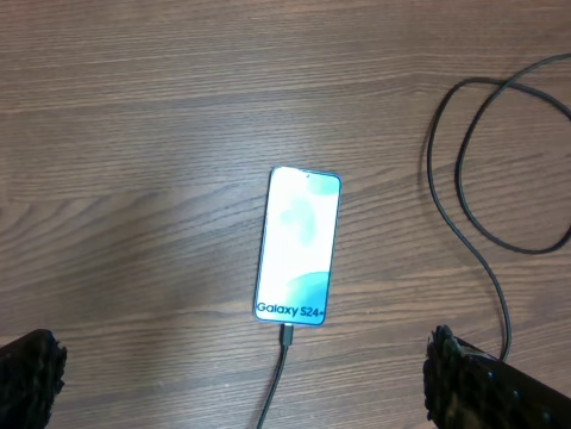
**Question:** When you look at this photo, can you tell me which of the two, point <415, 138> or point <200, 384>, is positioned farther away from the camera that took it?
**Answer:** point <415, 138>

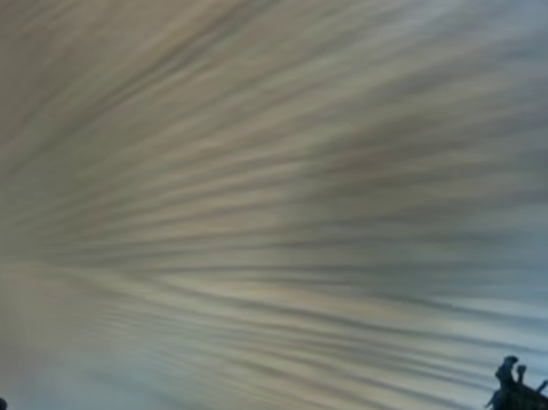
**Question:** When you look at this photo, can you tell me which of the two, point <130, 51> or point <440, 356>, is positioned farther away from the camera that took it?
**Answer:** point <130, 51>

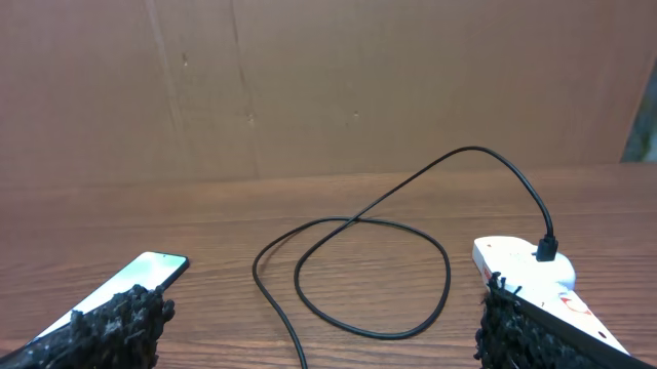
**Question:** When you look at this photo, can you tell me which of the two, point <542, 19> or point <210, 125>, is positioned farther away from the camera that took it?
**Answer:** point <210, 125>

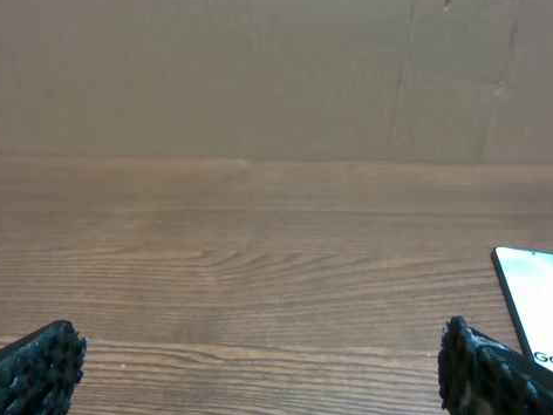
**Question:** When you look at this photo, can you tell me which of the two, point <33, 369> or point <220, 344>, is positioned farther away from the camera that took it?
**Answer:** point <220, 344>

